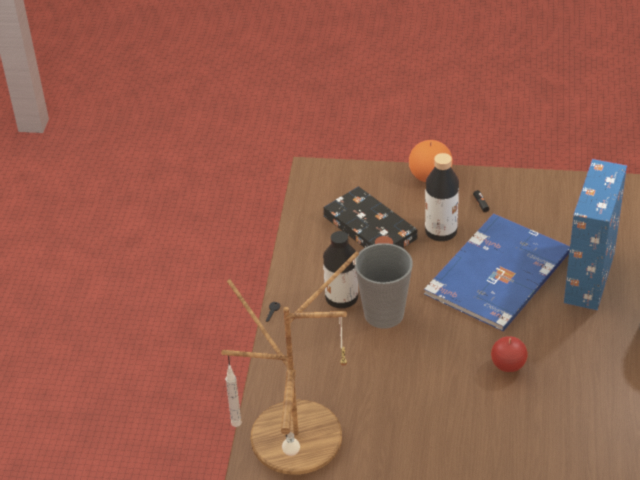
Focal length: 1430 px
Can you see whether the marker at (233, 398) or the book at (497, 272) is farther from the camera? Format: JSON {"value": "book"}
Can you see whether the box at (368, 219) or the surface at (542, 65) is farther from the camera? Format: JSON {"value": "surface at (542, 65)"}
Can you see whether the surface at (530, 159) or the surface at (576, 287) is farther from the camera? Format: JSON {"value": "surface at (530, 159)"}
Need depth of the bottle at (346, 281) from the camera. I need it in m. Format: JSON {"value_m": 2.5}
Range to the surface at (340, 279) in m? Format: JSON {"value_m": 2.5}
